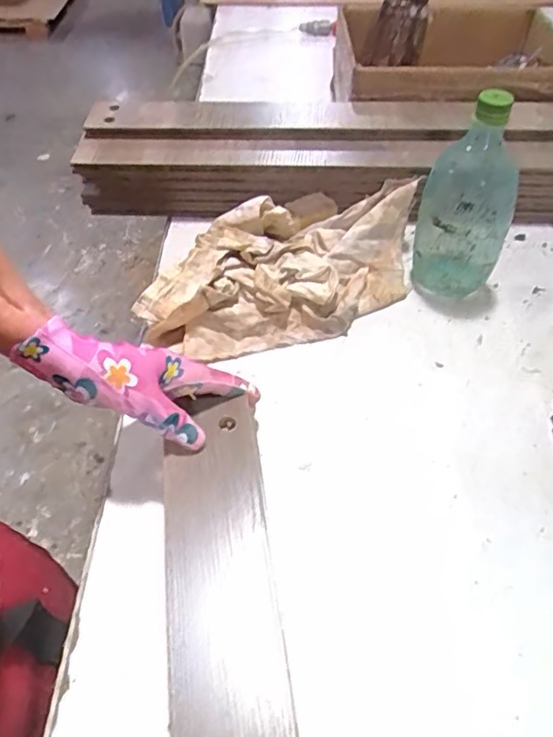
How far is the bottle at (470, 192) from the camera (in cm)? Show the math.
Endpoints: (498, 89), (446, 297)
Real size ≈ 21.3 cm
Size in pixels = √((498 − 446)² + (297 − 89)²) = 214 px
Focal length ≈ 590 px
Depth = focal length × real size / size in pixels = 590 × 21.3 / 214 = 58.7 cm
